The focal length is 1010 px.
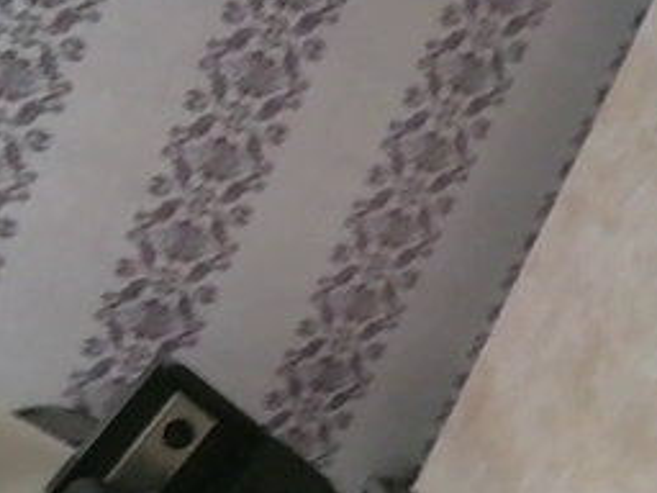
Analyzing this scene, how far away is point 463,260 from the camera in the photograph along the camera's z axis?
74.4 centimetres

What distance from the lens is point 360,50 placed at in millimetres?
681

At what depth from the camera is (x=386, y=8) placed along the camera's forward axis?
26.66 inches

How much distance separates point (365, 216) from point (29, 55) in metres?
0.239

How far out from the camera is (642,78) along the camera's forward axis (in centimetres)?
62.6

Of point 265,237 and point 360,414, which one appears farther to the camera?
point 360,414

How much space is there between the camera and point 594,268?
60.4cm

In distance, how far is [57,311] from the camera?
2.242ft

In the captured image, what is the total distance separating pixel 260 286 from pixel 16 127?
0.187m

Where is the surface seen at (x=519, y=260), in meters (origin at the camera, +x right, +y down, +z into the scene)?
(0.145, 0.011, 0.757)

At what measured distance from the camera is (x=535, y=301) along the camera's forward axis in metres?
0.652

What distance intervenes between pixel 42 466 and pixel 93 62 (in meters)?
0.486

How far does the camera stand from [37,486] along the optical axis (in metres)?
0.188

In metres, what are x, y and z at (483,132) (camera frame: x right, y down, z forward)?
(0.111, -0.081, 0.719)

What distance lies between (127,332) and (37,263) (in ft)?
0.244

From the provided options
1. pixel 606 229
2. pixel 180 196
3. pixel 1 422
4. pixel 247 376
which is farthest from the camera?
pixel 247 376

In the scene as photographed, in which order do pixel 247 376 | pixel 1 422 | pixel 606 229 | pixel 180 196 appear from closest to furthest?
pixel 1 422, pixel 606 229, pixel 180 196, pixel 247 376

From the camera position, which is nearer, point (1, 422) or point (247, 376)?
point (1, 422)

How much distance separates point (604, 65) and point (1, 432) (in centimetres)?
62.0

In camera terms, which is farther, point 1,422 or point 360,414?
point 360,414

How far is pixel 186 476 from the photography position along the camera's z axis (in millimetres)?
190

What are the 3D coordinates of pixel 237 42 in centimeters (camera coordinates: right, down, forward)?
(-5.6, -12.9, 66.1)

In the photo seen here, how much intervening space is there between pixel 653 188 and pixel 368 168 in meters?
0.208
